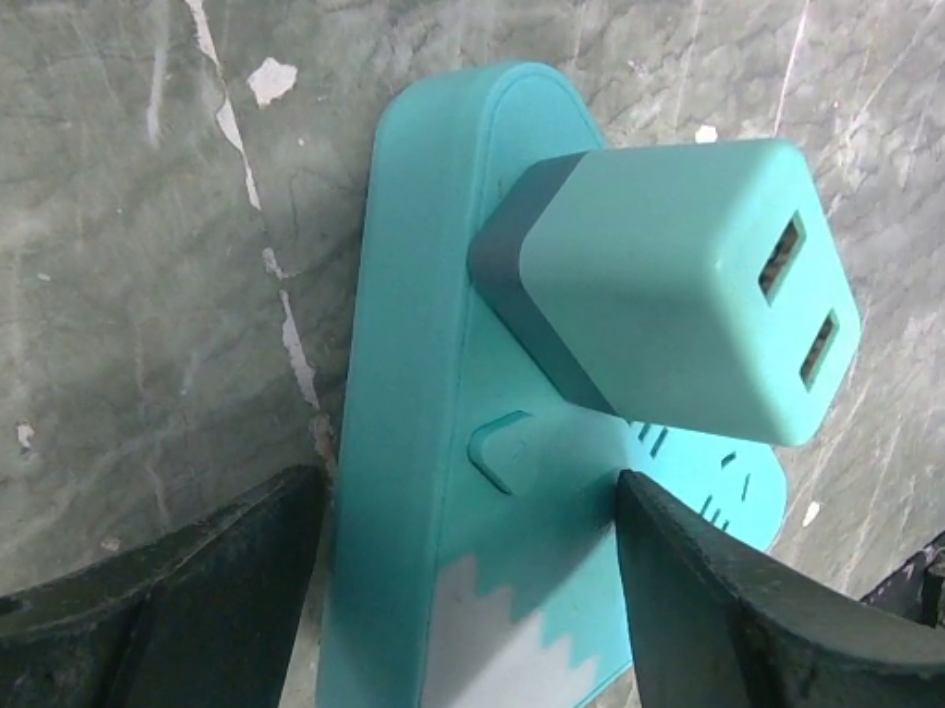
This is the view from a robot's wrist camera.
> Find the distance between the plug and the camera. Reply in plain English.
The plug sits about 0.087 m away.
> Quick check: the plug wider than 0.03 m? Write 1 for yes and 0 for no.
1
